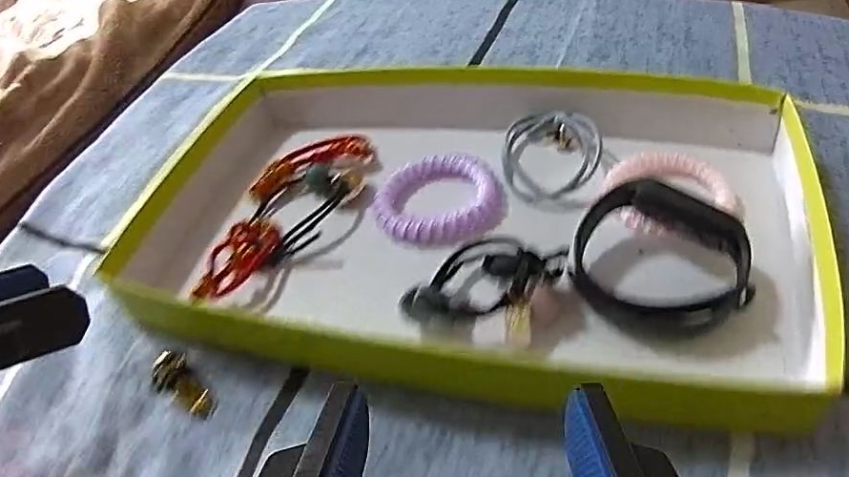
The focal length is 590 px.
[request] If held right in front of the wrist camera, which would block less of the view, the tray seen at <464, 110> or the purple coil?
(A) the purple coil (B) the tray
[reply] A
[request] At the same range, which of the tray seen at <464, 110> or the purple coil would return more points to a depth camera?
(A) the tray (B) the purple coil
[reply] A
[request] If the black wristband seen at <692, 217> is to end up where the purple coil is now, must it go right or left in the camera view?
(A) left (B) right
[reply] A
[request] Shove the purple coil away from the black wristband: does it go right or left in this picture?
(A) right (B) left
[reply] B
